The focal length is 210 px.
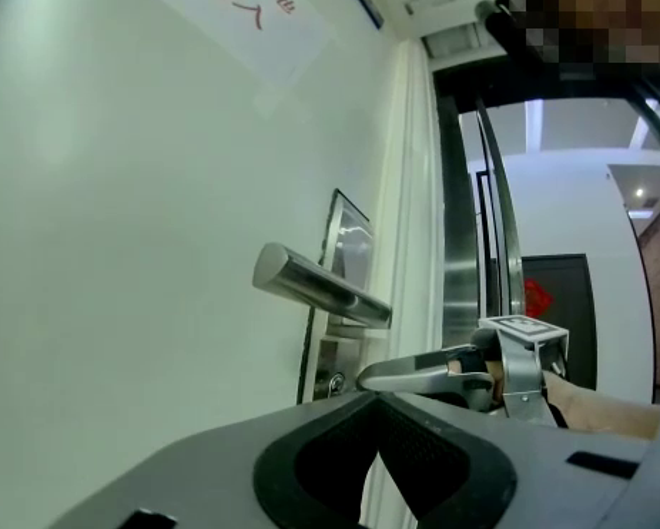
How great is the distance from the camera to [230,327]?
0.135 metres

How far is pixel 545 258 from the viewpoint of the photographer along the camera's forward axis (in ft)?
7.091

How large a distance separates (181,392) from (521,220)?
3.825m

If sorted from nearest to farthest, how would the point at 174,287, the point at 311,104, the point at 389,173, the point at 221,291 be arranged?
the point at 174,287 < the point at 221,291 < the point at 311,104 < the point at 389,173

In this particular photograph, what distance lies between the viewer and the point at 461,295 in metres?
0.525

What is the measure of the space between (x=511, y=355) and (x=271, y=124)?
10.37 inches

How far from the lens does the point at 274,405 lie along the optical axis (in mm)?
146

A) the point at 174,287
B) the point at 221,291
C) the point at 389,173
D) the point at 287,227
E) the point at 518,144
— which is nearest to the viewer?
the point at 174,287

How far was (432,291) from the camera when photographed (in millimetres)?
296

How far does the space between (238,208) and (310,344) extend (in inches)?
4.73

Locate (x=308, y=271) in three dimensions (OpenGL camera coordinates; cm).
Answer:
(-1.0, -0.3, -9.8)

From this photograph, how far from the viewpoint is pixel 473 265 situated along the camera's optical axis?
1.778 feet

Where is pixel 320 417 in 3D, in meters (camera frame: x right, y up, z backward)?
(-0.006, -0.061, -0.075)

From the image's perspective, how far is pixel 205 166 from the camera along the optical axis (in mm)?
133

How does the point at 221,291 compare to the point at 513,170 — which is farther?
the point at 513,170

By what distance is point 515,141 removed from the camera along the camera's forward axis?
97.96 inches

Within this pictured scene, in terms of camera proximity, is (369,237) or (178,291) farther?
(369,237)

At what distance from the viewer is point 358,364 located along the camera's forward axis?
0.207 meters

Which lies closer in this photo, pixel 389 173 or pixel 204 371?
pixel 204 371

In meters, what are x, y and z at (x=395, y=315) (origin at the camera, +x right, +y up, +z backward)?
(0.077, -0.061, -0.242)

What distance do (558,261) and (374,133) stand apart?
359.0 cm

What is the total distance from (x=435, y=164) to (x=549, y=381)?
16.90 inches

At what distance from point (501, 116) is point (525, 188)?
1.219 m
